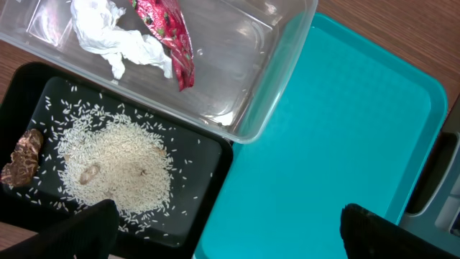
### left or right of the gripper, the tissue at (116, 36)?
Left

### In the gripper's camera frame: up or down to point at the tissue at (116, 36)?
Up

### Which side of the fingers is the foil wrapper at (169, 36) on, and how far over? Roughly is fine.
Left: 0.08 meters

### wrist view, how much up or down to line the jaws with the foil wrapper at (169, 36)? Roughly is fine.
Up: 0.05 meters

